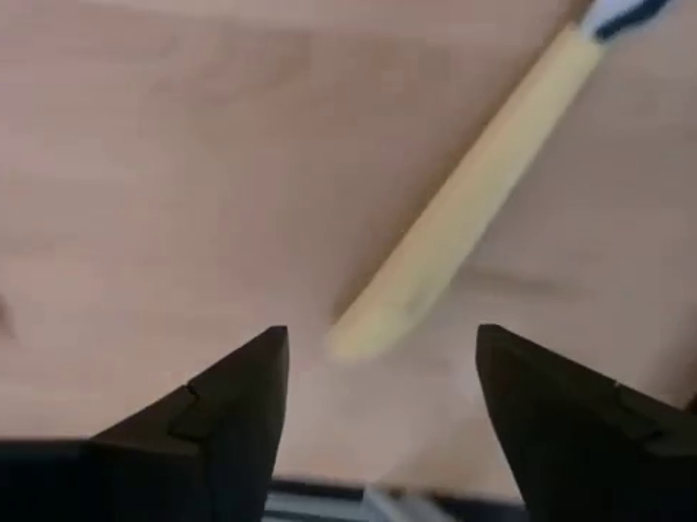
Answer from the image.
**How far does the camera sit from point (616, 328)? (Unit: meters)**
Approx. 0.156 m

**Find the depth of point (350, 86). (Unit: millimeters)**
Approx. 114 mm

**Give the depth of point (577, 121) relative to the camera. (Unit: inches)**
Approx. 4.6 in

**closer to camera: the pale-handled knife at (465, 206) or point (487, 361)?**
Point (487, 361)

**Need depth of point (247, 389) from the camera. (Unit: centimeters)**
Approx. 7.2 cm

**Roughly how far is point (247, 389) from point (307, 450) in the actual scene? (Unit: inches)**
Approx. 5.9 in

